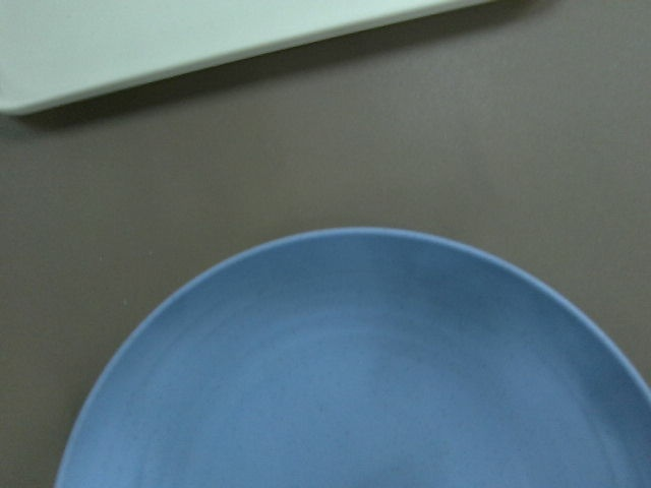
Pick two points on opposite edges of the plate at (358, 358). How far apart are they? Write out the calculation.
Physical span ≈ 19.0 cm
Opposite edges: (113, 357), (624, 357)
Apparent span = 624 − 113 = 511 px
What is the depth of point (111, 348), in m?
0.211
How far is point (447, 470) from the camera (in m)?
0.185
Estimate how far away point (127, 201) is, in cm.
22.2
